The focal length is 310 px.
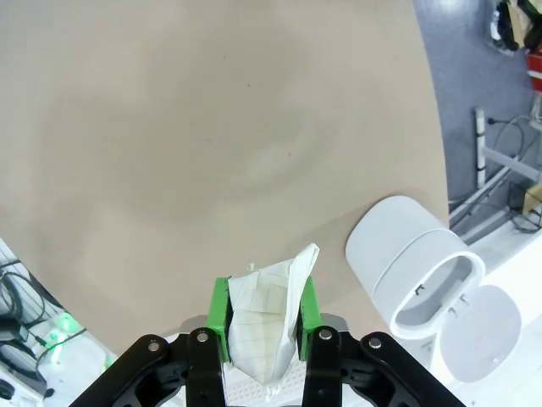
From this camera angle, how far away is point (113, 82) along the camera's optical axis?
25.8 centimetres

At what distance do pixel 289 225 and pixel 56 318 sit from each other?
575 mm

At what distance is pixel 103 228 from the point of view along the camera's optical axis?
33.0 cm

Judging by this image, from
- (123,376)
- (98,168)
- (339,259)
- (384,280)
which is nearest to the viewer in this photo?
(123,376)

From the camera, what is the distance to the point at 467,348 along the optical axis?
28.6 centimetres

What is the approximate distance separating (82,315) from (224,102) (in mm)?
370

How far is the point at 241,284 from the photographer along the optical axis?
0.428ft

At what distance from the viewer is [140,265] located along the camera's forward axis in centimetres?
36.5

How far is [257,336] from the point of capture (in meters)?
0.114

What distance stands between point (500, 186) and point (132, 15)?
222.4 centimetres

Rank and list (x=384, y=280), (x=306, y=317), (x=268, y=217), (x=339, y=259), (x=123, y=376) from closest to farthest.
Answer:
(x=123, y=376)
(x=306, y=317)
(x=384, y=280)
(x=268, y=217)
(x=339, y=259)

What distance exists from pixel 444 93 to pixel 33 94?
5.286 ft

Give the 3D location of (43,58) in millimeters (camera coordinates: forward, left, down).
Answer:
(224, 233, -156)

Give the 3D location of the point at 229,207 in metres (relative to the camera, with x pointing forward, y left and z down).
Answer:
(0.350, 0.047, -0.005)

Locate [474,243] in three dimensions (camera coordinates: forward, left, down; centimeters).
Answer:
(179.4, -141.0, 22.5)

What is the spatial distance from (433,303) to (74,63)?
517 millimetres

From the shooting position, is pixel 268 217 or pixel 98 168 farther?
pixel 268 217

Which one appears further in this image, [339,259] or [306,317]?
[339,259]

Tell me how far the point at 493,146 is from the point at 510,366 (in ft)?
4.216

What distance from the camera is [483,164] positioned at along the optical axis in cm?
150.5

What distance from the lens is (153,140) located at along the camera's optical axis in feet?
0.969

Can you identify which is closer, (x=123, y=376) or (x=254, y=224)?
(x=123, y=376)

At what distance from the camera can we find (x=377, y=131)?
1.113 ft
